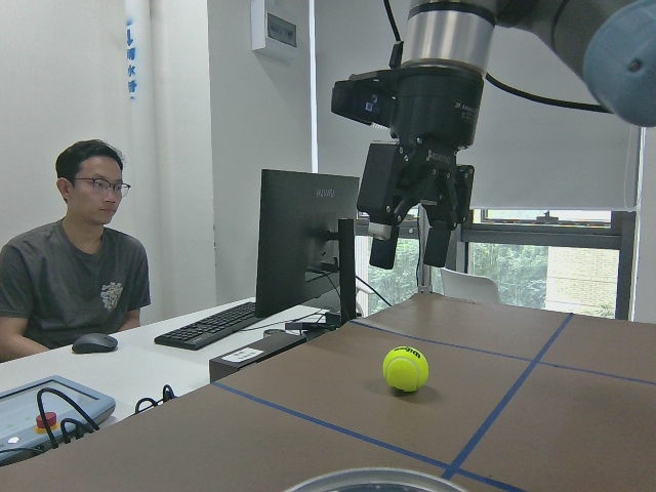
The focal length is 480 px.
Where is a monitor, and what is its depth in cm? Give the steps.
Location: (305, 245)
Edge pixels: (305, 302), (311, 174)
Size in the image = sqrt((311 - 305)^2 + (302 - 174)^2) = 128 px
Physical size: about 31.5 cm
Depth = focal length * physical size / size in the image = 480 * 31.5 / 128 = 118.1 cm
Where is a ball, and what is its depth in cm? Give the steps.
Location: (406, 369)
Edge pixels: (382, 369), (428, 369)
Size in the image = 428 - 382 = 46 px
Physical size: about 6.8 cm
Depth = focal length * physical size / size in the image = 480 * 6.8 / 46 = 71.0 cm
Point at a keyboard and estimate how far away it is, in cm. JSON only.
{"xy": [203, 332], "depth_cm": 127.8}
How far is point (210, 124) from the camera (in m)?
2.177
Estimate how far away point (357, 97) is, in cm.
44.1
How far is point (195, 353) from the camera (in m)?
1.172
